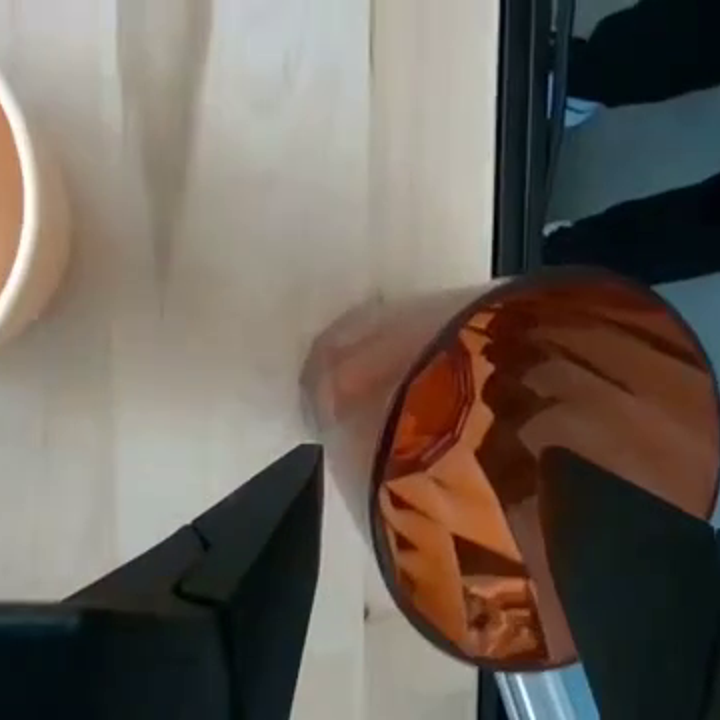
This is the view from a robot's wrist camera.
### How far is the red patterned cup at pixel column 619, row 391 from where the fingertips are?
About 3.5 inches

